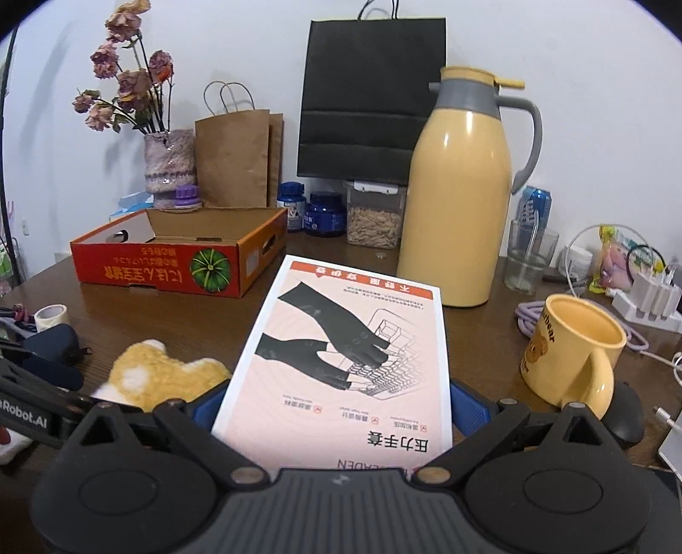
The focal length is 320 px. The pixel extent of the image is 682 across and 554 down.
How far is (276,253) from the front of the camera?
0.50 m

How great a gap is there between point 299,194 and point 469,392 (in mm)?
591

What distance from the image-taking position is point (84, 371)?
0.23 metres

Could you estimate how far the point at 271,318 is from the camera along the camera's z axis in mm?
141

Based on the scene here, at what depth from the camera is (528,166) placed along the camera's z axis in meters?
0.30

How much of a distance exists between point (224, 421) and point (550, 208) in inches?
28.00

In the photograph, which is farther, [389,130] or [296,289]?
[389,130]

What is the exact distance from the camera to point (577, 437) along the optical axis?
6.9 cm

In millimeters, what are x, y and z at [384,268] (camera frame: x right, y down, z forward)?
(67, -62, 500)

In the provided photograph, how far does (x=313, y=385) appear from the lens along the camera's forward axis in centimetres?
11.9

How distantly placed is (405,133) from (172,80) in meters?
0.63

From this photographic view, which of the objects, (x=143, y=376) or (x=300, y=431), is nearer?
(x=300, y=431)

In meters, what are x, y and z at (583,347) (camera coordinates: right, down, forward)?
(0.198, 0.032, 0.204)

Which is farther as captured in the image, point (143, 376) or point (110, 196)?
point (110, 196)

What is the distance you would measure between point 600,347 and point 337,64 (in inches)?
22.25

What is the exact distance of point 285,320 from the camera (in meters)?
0.14

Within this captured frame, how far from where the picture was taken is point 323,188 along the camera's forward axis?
2.164ft

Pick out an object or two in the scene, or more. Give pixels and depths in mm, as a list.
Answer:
- yellow ceramic mug (571,350): 213 mm
- brown wooden table (171,315): 336 mm
- white glove box (341,354): 132 mm
